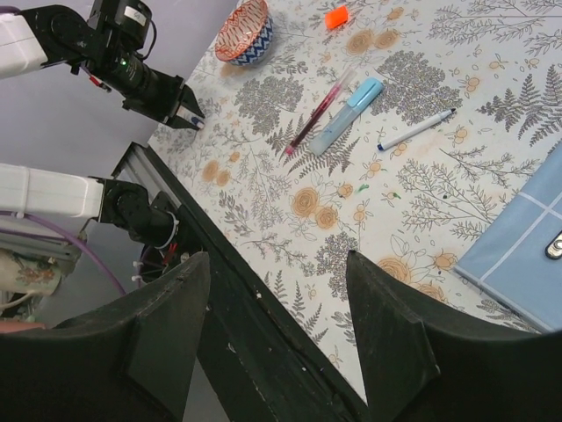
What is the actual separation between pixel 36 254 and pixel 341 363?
29.44 inches

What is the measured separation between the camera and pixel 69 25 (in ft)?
1.366

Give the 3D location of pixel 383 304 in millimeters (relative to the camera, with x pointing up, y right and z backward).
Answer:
(-25, 28, -94)

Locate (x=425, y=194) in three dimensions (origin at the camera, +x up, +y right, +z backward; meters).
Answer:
(0.021, 0.148, -0.353)

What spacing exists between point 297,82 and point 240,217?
0.734 feet

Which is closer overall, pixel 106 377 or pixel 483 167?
pixel 106 377

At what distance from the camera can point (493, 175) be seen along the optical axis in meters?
0.321

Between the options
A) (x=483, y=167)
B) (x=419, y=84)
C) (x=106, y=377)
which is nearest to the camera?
(x=106, y=377)

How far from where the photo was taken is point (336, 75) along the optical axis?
48.1 cm

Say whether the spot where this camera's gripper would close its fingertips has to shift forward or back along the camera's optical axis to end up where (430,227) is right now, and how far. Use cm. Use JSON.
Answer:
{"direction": "forward", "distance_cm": 19.1}

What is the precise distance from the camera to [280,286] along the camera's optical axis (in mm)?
426

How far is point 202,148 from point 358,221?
352 mm

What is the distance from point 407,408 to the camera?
77mm

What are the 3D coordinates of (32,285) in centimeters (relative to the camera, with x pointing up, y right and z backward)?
(-15.9, -56.3, -77.3)

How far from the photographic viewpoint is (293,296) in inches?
16.13

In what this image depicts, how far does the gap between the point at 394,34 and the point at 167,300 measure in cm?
46.8

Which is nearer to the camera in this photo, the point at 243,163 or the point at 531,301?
the point at 531,301

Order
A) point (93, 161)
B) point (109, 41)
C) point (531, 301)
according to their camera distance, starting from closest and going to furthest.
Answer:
point (531, 301) → point (109, 41) → point (93, 161)

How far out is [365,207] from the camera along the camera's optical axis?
0.390 m

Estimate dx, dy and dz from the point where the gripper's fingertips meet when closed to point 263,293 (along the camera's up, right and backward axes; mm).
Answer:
(-81, -21, -293)

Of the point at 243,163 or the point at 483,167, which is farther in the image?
the point at 243,163

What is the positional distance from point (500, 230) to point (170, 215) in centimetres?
47.0

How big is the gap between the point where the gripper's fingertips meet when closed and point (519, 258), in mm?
240

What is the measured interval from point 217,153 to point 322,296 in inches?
12.70

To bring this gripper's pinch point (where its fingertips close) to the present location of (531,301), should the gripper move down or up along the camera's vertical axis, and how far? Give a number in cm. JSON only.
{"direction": "down", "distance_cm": 4.8}

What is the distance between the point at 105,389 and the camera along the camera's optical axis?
0.209 ft

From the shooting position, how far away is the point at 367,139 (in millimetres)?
417
